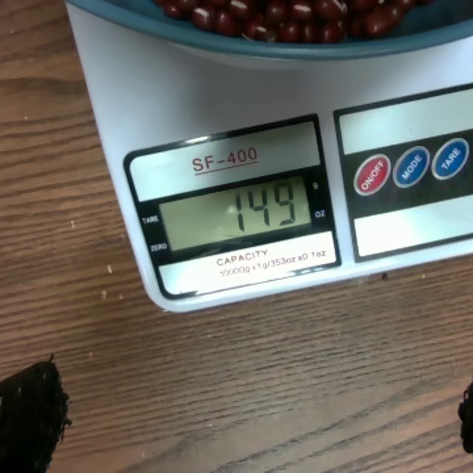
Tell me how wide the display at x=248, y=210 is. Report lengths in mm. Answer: Close to 18mm.
